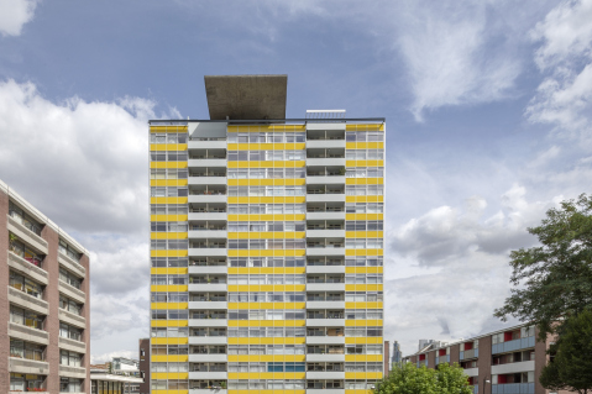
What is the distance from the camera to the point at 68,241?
67.1m

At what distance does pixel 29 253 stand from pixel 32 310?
549cm

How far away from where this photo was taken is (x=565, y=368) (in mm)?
38277

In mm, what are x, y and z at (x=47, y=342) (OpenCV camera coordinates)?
(-23851, 14049, 56946)

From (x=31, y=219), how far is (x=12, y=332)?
11997 mm

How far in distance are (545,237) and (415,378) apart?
16.3m

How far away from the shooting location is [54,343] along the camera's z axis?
59.5m

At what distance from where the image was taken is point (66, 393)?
63366 millimetres

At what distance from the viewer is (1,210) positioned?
4669cm

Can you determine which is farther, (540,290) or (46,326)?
(46,326)

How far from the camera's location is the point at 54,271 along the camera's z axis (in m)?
60.8

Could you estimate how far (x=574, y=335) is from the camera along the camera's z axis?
123 feet

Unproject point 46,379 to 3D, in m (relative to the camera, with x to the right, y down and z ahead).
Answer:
(-24.07, 17.68, 57.06)

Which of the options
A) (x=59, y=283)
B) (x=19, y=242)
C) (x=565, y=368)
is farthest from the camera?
(x=59, y=283)

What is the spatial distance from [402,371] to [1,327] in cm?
3400

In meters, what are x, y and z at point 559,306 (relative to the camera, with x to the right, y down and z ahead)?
(19.00, 7.93, 41.41)

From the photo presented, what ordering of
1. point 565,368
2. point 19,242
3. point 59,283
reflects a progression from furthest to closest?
point 59,283 > point 19,242 > point 565,368

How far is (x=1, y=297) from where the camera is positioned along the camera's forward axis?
151 ft

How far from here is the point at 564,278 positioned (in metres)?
42.1

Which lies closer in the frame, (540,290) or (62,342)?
(540,290)

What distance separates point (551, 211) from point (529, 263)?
4511mm

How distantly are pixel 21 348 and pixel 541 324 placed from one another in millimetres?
43334
